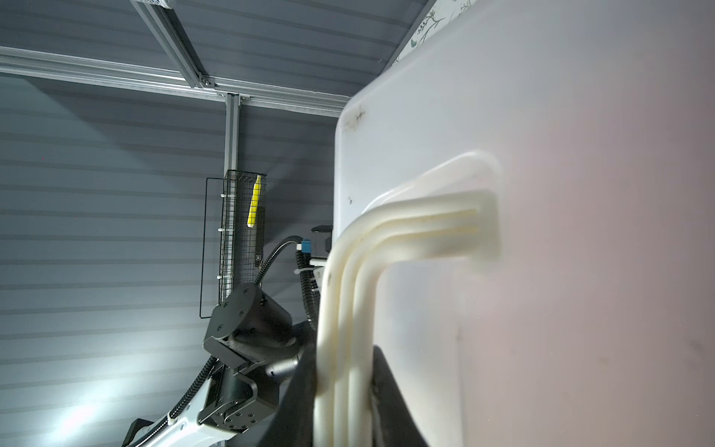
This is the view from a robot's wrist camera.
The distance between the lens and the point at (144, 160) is 66.8cm.
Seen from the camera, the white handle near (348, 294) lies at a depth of 8.1cm.
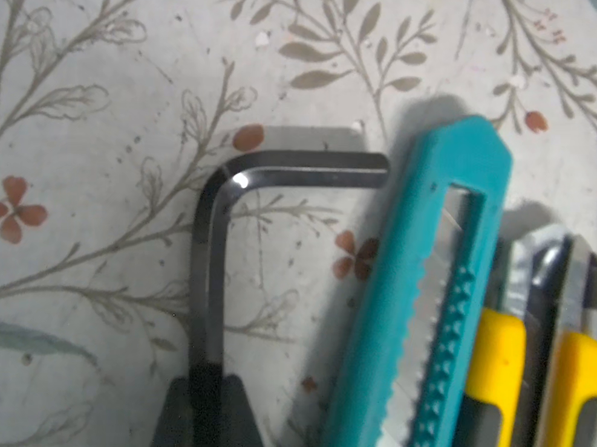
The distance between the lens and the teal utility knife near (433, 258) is 11.3cm.
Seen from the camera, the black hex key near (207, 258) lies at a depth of 9.6cm.
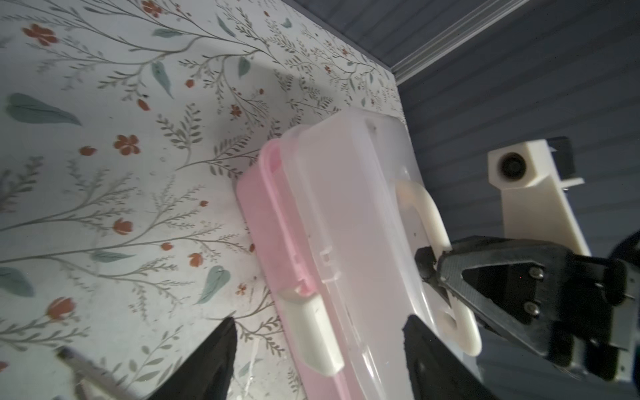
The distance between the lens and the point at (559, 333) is 13.5cm.
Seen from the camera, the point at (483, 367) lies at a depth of 60.5cm.
